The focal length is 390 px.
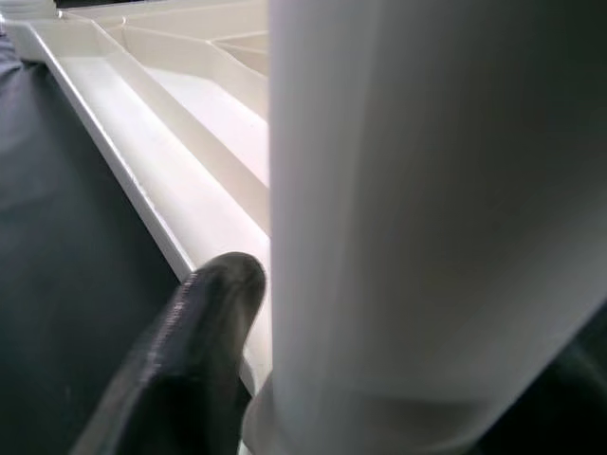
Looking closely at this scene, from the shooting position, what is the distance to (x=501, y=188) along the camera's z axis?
0.083 m

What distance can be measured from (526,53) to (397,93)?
0.083ft

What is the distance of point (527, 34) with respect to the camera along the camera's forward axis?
2.58 inches

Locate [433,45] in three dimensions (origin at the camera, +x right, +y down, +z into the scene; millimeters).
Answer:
(26, -34, 74)

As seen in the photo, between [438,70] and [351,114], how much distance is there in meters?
0.027

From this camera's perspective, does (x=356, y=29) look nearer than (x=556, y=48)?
No

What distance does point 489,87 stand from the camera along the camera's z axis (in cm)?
7.1

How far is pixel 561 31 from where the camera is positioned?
64 mm

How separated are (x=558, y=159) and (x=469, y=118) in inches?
0.80

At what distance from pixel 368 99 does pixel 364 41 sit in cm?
1.3

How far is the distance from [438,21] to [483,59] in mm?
11

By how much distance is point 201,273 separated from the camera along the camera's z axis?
0.091 meters

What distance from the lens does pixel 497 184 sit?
8.2 centimetres

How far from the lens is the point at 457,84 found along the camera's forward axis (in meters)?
0.073

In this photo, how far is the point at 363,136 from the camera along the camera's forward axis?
0.316ft

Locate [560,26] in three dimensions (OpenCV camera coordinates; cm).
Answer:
(4.3, -3.3, 6.4)

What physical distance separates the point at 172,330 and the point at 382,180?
0.061m

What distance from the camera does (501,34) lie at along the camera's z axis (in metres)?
0.067

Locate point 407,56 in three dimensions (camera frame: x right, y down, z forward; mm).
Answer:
(22, -34, 80)
